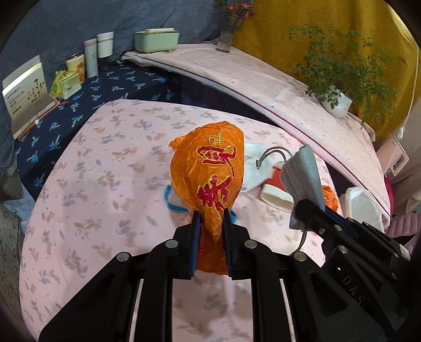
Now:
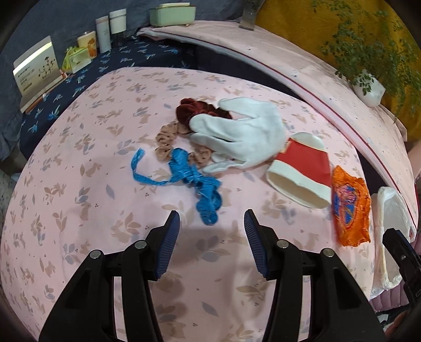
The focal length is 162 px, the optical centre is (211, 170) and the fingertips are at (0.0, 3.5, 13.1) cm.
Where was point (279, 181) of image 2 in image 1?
[269, 198]
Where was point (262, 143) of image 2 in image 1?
[256, 174]
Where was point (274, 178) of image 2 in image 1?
[266, 196]
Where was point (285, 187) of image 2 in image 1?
[274, 201]
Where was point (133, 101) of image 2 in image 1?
[144, 139]
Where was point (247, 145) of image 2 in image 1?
[247, 177]
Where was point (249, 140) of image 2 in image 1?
[248, 174]
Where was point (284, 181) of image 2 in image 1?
[274, 198]
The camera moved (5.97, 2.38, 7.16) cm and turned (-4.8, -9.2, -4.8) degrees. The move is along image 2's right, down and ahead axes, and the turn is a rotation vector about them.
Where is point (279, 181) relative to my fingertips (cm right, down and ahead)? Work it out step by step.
In image 1: (269, 198)
Lens distortion: too large to triangulate
Depth by eye: about 17.4 cm
Right of the camera: about 7.8 cm
Down from the camera: about 1.3 cm
Offset = (right, down, depth) - fingertips = (7.8, 1.3, 17.4) - (0.0, 3.5, 13.1) = (7.8, -2.2, 4.3) cm
Is that point where the fingertips would close? no
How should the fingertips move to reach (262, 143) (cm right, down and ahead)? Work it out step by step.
In image 1: (256, 174)
Lens distortion: small
Without the rotation = (256, 174) rotated by (4.8, 9.2, 4.8) degrees = (286, 165)
Parallax in x = 286 - 262 = 24 px
Pixels from centre = 286 - 211 = 75 px
Depth = (focal length * move right - pixels from centre * move ahead) / parallax = (162 * 5.97 - 75 * 7.16) / 24 = (967.14 - 537) / 24 = 430.14 / 24 = 17.9 cm
Right of the camera: about 5.9 cm
Down from the camera: about -3.2 cm
Offset = (right, down, depth) - fingertips = (5.9, -3.2, 17.9) - (0.0, 3.5, 13.1) = (5.9, -6.7, 4.8) cm
Is that point where the fingertips would close? no
